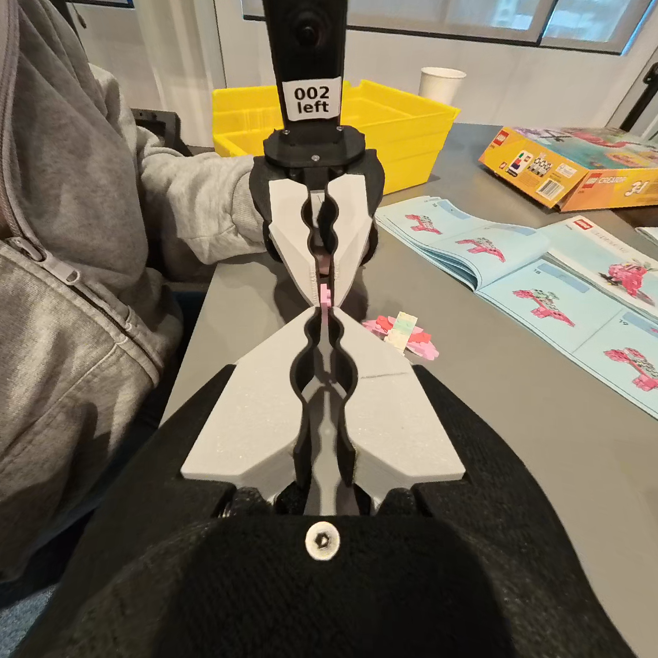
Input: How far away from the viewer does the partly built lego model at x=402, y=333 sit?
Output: 24.0 centimetres
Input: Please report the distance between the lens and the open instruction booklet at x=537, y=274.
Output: 34.5 centimetres
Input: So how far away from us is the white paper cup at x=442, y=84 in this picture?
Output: 59.2 centimetres
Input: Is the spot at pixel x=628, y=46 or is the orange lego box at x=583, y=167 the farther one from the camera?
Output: the spot at pixel x=628, y=46
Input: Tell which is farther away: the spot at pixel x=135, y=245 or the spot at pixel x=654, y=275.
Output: the spot at pixel x=654, y=275
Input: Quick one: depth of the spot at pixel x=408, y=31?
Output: 228.8 centimetres
